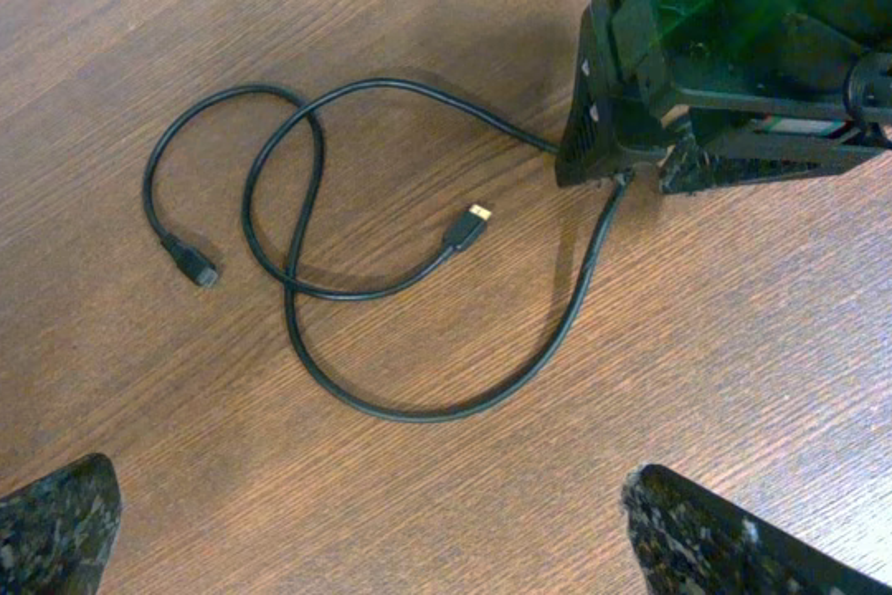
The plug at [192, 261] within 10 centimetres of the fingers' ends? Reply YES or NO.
NO.

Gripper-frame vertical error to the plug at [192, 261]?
Down 4.6 centimetres.

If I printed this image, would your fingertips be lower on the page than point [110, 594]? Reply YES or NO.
NO.

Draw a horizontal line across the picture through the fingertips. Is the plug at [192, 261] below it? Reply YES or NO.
NO.

